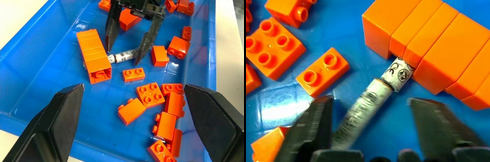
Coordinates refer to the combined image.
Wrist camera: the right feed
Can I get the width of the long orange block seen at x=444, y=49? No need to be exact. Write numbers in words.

Two centimetres.

